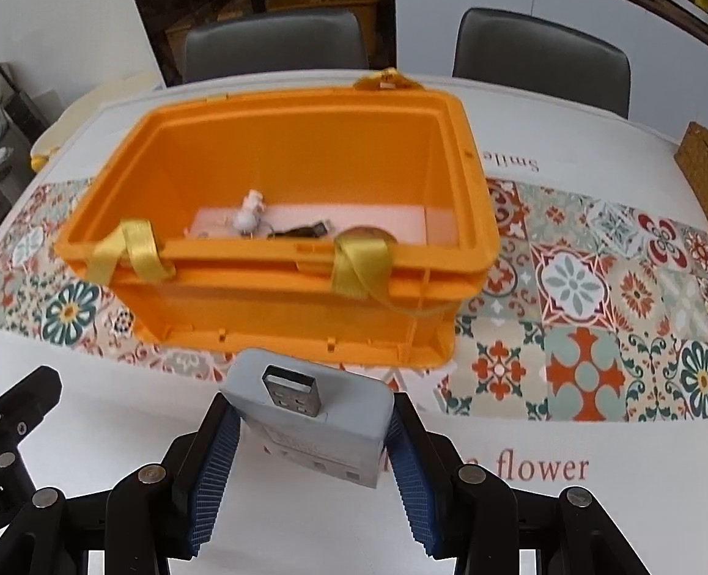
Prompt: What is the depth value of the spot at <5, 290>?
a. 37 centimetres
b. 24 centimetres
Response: a

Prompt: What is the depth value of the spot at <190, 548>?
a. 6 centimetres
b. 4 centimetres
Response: a

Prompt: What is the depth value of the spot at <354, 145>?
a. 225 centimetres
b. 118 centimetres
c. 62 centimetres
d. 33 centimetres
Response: d

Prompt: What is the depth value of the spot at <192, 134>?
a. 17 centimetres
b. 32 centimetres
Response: b

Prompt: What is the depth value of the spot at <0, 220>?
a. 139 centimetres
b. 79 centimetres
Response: a

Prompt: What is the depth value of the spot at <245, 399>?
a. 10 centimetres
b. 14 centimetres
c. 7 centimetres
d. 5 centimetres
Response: a

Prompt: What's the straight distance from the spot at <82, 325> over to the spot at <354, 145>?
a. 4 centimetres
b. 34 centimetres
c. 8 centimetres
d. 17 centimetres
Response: b

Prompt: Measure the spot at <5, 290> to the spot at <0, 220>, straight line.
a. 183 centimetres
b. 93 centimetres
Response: a

